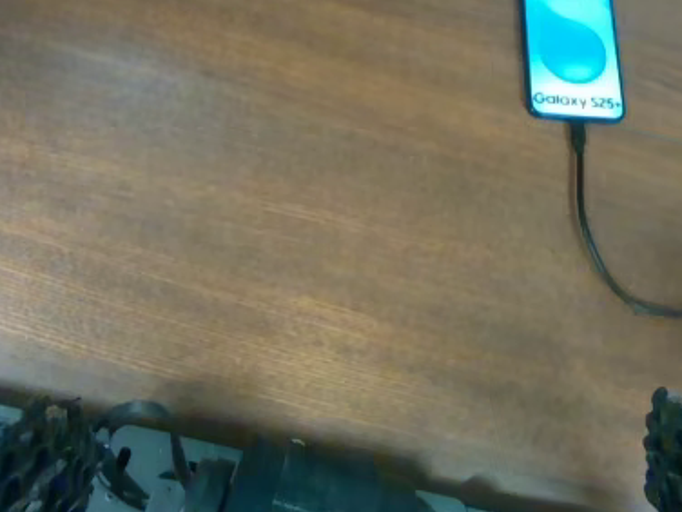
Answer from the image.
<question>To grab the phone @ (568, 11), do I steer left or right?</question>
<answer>right</answer>
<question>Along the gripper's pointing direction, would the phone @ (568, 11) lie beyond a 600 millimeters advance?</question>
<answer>no</answer>
